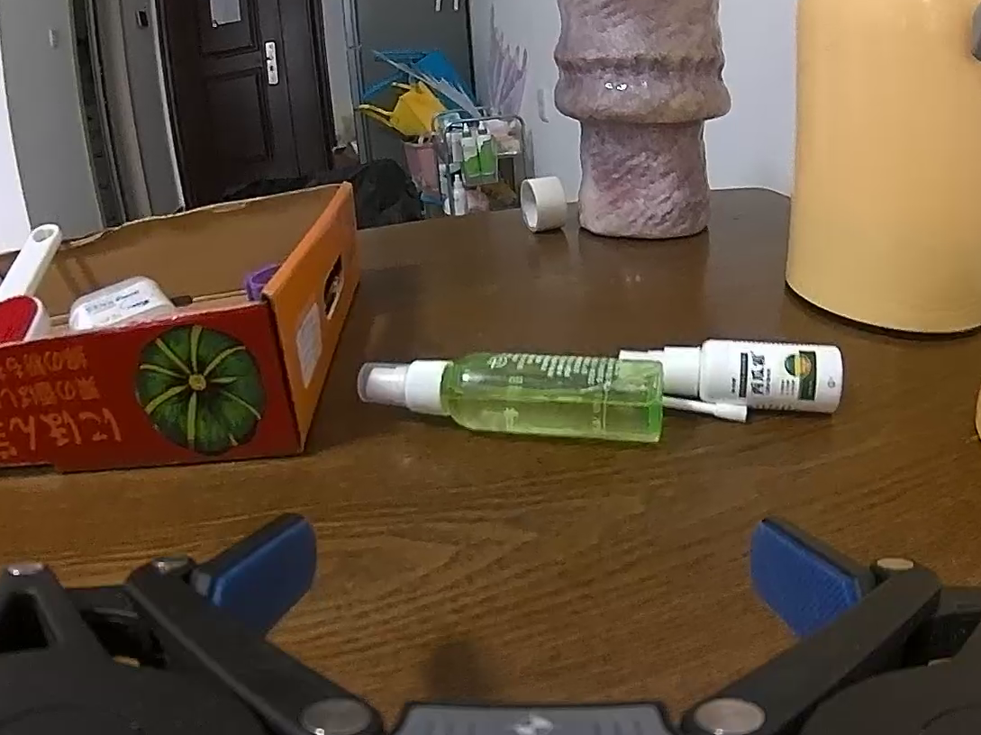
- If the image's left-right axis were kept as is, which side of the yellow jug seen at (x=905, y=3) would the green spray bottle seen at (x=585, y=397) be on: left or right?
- left
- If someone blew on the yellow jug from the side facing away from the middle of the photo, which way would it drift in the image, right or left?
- left
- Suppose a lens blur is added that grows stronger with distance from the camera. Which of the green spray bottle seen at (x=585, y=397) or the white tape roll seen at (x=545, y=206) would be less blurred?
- the green spray bottle
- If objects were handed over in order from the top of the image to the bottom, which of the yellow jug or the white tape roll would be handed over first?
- the yellow jug
